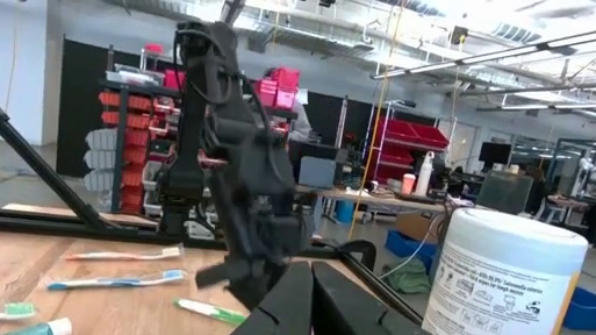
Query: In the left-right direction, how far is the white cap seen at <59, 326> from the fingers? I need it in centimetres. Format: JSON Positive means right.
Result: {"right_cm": -23.6}
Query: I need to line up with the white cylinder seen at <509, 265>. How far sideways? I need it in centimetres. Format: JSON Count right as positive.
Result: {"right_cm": 17.9}
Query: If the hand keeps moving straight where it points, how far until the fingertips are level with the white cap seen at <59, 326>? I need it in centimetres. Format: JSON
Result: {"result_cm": 23.2}
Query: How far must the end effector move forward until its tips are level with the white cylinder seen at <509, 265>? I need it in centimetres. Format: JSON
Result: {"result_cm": 17.0}
